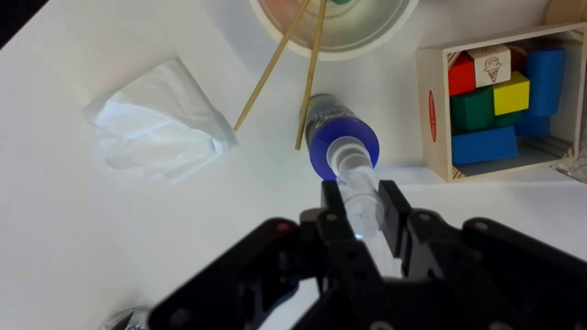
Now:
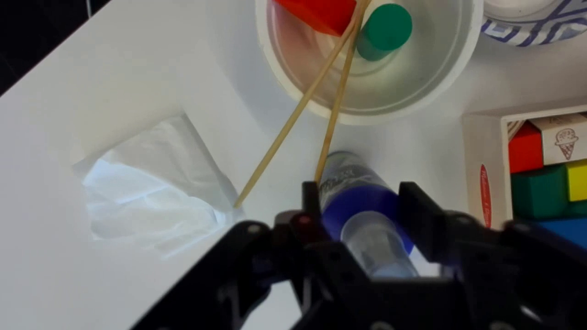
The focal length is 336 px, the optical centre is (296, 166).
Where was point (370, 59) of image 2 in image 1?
[339, 2]
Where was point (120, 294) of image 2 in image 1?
[136, 217]
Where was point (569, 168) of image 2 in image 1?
[495, 89]
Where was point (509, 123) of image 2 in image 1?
[449, 54]
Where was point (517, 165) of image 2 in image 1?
[454, 89]
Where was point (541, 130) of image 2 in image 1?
[474, 59]
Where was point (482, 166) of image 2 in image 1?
[430, 91]
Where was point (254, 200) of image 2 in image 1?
[245, 132]
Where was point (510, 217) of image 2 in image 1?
[448, 131]
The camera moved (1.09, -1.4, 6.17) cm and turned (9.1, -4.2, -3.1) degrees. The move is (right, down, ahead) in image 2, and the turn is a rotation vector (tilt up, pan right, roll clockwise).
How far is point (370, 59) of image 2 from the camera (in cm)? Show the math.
Same point in image 1: (339, 2)
Lens distortion: small
Corrected for the turn = (339, 2) rotated by (-9.1, 4.2, 3.1) degrees = (368, 65)
Shift in y = 65 − 59 = 6 px, too small to triangulate
Estimated depth ≈ 27.9 cm
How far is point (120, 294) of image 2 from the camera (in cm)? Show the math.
Same point in image 1: (136, 217)
Lens distortion: small
Corrected for the turn = (136, 217) rotated by (-9.1, 4.2, 3.1) degrees = (156, 263)
Shift in x = 156 − 120 = 36 px
Pixels from centre = 156 − 296 = -140 px
Depth = (focal length × move right − pixels from centre × move ahead) / shift = (336 × 1.09 − (-140) × 6.17) / 36 = (366.24 − (-863.8)) / 36 = 1230.04 / 36 = 34.2 cm
